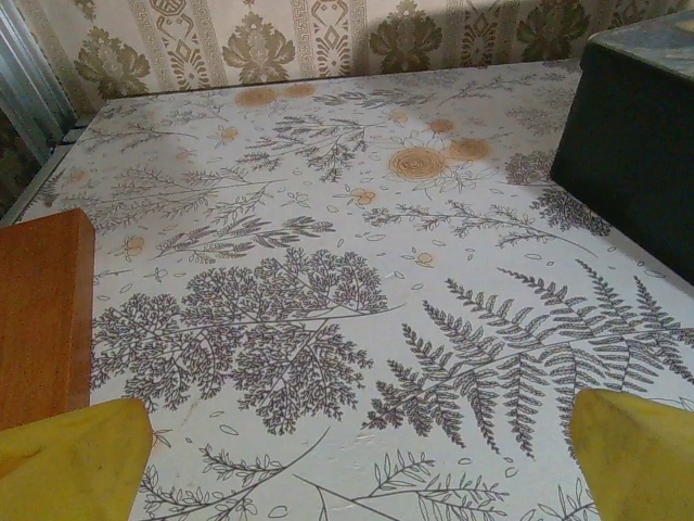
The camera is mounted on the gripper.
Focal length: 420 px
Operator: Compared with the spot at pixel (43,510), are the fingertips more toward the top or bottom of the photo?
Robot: Top
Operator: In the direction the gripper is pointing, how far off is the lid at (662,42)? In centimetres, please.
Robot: Around 17.1 centimetres
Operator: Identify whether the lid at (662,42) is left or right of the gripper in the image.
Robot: Right
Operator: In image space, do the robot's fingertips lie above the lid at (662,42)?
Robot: No
